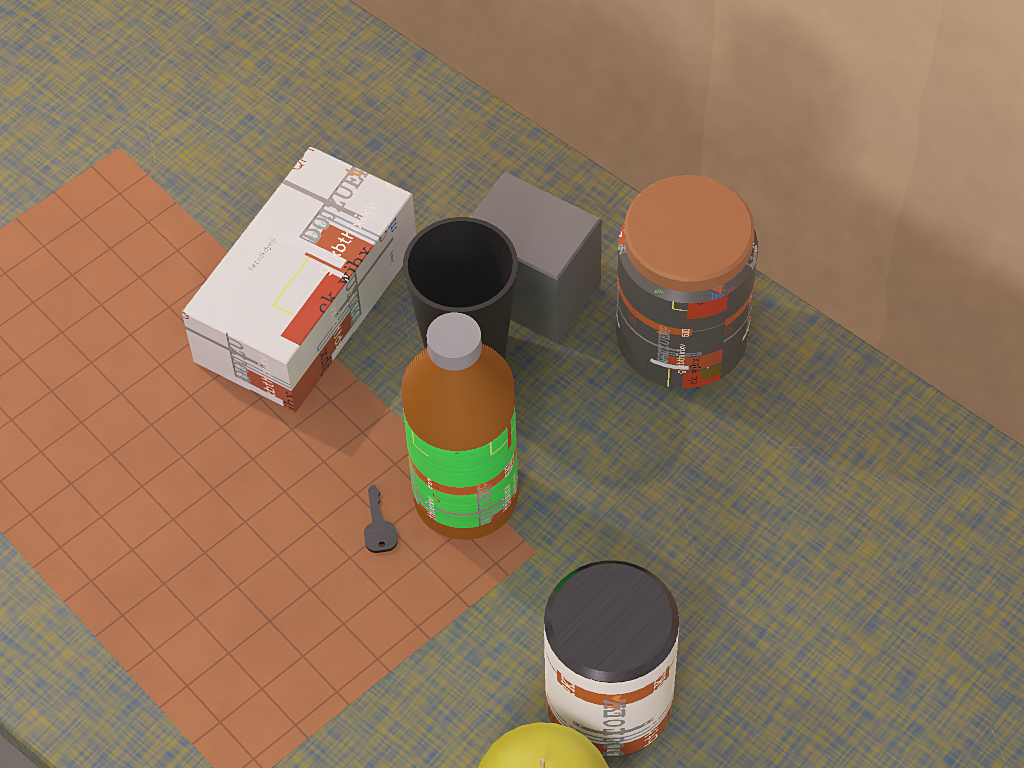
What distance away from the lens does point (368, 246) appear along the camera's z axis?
154.6 centimetres

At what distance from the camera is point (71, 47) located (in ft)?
5.617

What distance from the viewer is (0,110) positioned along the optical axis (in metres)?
1.685

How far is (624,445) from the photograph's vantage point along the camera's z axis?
1535 millimetres

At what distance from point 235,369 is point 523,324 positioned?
18.6 centimetres

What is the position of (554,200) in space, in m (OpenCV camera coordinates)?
(0.027, -0.114, 1.545)

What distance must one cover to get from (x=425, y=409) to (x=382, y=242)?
19.6cm

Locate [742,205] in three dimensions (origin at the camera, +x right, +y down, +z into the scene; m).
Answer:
(0.138, -0.107, 1.480)

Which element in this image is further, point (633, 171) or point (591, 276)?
point (633, 171)

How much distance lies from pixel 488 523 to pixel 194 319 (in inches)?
8.72

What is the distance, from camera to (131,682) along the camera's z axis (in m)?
1.458

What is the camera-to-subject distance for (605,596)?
4.456 ft

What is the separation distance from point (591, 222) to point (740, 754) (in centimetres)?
34.2

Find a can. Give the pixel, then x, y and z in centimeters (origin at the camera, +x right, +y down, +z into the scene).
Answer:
(611, 655), at (5.4, 14.7, 133.9)

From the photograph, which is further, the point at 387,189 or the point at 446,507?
the point at 387,189

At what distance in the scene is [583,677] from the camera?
133.9 centimetres

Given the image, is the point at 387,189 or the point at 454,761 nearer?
the point at 454,761

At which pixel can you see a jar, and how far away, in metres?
(685, 281), 1.454 metres

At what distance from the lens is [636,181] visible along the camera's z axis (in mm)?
1999
